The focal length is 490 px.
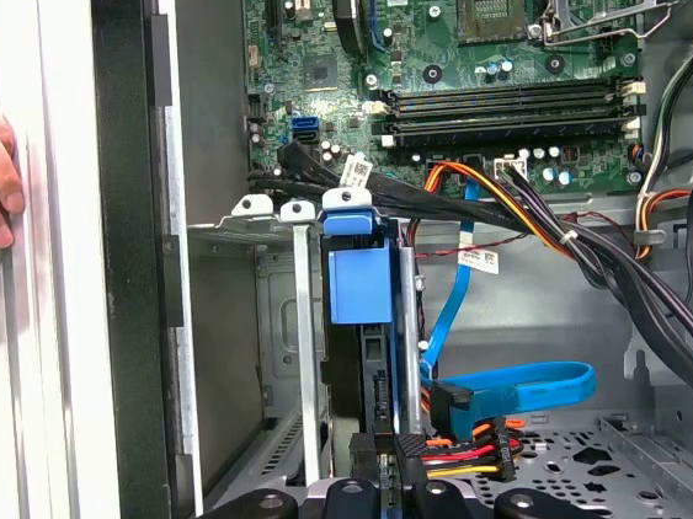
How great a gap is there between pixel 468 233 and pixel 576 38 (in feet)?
0.468

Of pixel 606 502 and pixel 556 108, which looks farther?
pixel 556 108

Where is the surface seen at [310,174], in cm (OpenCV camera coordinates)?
(-1.9, -4.6, 26.2)

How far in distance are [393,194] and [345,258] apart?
0.083 meters

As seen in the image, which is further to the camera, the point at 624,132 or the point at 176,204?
the point at 624,132

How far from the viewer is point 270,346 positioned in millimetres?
334

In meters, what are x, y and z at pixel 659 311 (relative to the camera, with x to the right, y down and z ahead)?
(0.135, 0.022, 0.206)

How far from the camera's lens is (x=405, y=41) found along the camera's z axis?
0.313m

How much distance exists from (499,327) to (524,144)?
119 mm

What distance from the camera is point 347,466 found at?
0.584ft

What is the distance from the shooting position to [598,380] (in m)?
0.318

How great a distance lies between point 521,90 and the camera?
299mm

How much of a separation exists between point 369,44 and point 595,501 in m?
0.278

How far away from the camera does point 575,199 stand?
0.304m

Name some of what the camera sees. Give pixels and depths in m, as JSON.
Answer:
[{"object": "metal cage", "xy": [241, 225], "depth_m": 0.196}]

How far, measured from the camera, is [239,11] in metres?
0.322

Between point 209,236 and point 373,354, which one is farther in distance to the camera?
point 209,236

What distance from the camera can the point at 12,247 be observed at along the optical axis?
363mm
